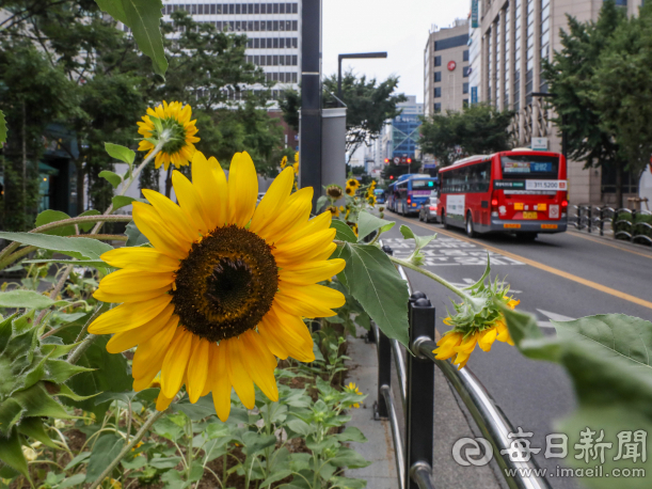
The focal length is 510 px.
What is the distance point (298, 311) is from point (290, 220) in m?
0.10

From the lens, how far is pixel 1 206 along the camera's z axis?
10.3 m

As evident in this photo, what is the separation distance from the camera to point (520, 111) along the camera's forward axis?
37765 millimetres

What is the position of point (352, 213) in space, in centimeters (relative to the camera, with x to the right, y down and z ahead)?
(22, -26, 420)

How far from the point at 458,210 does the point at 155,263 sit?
60.8ft

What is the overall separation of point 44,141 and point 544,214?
1358cm

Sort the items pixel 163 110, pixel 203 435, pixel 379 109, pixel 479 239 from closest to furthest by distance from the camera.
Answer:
pixel 163 110 < pixel 203 435 < pixel 479 239 < pixel 379 109

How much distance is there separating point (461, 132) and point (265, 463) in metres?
35.0

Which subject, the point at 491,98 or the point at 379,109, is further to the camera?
the point at 491,98

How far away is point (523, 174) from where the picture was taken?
14.5 meters

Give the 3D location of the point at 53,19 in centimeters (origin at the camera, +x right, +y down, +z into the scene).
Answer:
(-655, -541, 1220)

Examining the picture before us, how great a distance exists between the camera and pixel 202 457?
2227 millimetres

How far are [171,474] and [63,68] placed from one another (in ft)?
40.8

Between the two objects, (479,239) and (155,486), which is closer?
(155,486)

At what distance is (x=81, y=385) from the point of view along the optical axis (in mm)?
767

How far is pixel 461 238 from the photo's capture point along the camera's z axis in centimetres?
1596

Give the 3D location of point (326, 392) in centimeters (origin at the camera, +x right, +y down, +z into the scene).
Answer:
(0, 68, 232)

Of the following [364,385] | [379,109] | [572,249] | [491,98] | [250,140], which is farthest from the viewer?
[491,98]

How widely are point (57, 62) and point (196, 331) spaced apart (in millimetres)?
14864

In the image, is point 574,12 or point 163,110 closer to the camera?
point 163,110

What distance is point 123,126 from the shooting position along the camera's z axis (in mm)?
14115

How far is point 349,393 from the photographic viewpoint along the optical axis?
2510 millimetres

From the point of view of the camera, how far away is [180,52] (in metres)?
19.8
